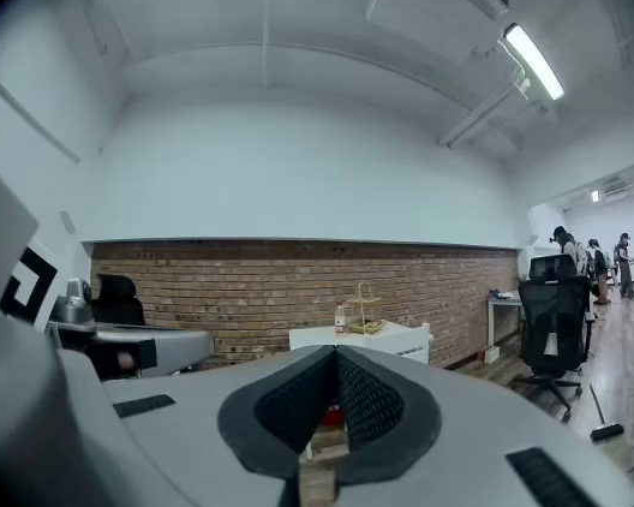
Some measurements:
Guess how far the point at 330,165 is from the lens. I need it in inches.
58.4
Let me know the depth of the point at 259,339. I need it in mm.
1280
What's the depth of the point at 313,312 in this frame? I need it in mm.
1381
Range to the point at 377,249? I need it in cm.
156.5
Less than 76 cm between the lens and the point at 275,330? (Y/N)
N
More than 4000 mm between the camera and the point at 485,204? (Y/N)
N
